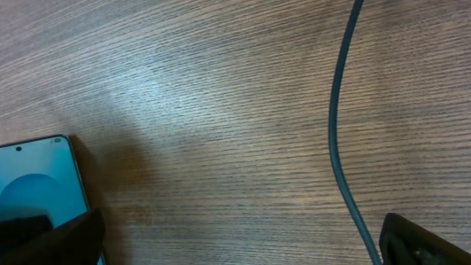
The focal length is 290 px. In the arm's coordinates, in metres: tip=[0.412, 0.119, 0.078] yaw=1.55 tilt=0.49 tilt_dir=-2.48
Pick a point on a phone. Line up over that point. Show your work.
Phone: pixel (21, 179)
Going straight down, the gripper lands at: (288, 169)
Error right in the image ≈ -0.181 m
Error up in the image ≈ -0.014 m
Image right, in the arm's axes = (cos(yaw), sin(yaw)) = (cos(1.55), sin(1.55)) = (0.021, 1.000)
Image up, in the arm's axes = (-sin(yaw), cos(yaw)) = (-1.000, 0.021)
Move = error right · image right + error up · image up = -0.181 · (0.021, 1.000) + (-0.014) · (-1.000, 0.021) = (0.010, -0.181) m
New position = tip + move = (0.412, 0.119) + (0.010, -0.181) = (0.422, -0.062) m
Distance to move = √(0.010² + (-0.181)²) = 0.181 m
Already lined up (within 0.02 m)? 0.181 ≥ 0.02, so no
